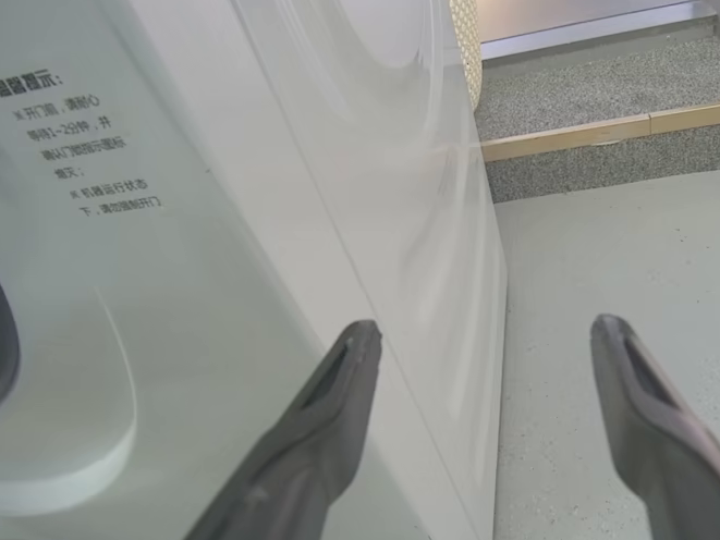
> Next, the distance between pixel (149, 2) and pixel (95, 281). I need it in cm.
Roughly 11.0 centimeters in a straight line.
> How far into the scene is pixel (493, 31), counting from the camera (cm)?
About 108.0 centimeters.
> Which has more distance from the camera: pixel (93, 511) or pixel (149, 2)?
Pixel (93, 511) is farther.
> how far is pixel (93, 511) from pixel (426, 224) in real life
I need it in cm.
Around 28.1 centimeters.
